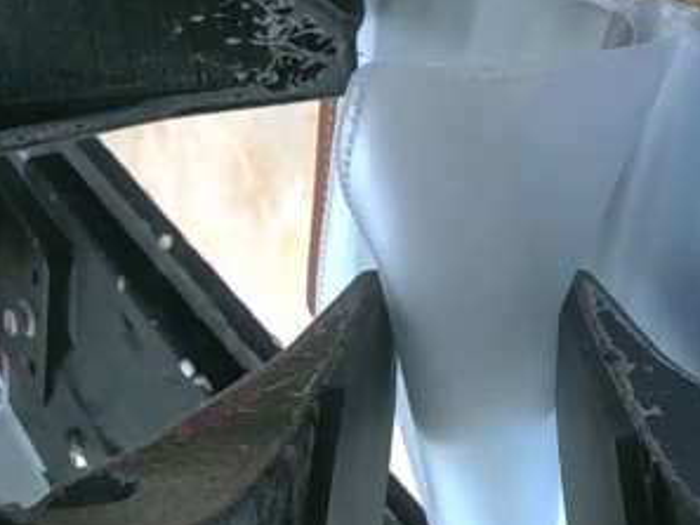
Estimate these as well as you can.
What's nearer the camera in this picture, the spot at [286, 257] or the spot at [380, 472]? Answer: The spot at [380, 472].
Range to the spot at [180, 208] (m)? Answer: ~0.296 meters.
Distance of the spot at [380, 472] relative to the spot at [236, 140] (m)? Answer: ~0.147 meters.
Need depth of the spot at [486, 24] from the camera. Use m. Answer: ~0.167 meters.
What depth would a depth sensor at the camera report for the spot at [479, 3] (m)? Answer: ~0.167 meters.
